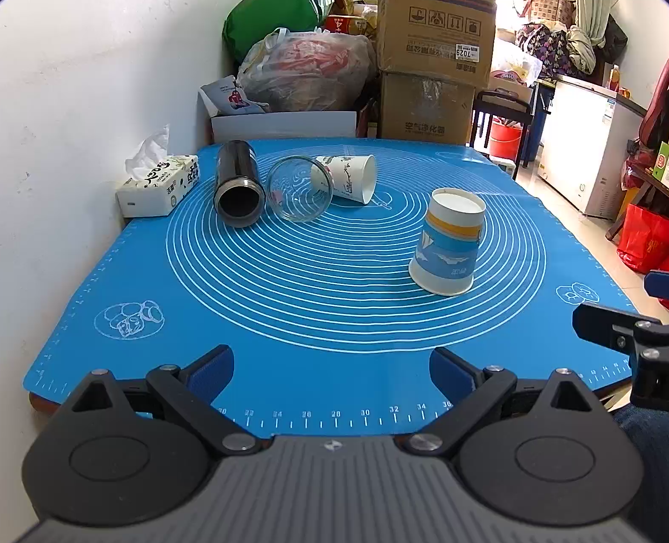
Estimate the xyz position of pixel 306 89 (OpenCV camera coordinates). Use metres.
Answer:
(-0.070, -0.452, 0.693)

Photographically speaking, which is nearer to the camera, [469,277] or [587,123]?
[469,277]

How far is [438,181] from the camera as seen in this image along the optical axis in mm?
524

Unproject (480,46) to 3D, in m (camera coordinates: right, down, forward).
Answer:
(0.334, -0.519, 0.536)

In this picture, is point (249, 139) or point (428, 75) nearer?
point (428, 75)

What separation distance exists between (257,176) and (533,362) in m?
0.375

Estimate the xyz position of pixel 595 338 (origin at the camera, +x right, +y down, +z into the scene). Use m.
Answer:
(0.128, 0.033, 0.114)

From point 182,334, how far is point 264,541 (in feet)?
0.808

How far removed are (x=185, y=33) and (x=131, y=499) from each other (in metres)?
0.785

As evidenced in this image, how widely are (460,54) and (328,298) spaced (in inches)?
25.73

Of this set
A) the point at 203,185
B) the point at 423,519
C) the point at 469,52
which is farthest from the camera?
the point at 469,52

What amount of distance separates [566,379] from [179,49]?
0.768 m

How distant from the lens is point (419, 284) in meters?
0.304

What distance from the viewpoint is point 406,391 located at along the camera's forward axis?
21.2 centimetres

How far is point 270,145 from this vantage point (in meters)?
0.675

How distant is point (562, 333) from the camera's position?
24.8 centimetres

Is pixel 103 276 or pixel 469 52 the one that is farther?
pixel 469 52

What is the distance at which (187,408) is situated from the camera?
7.0 cm

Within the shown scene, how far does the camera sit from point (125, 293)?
0.284 meters

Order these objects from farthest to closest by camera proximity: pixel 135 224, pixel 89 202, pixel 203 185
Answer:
1. pixel 203 185
2. pixel 135 224
3. pixel 89 202

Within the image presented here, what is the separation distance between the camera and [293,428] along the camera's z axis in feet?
0.619

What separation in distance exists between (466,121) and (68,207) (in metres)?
0.878

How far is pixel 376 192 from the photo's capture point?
0.472 metres
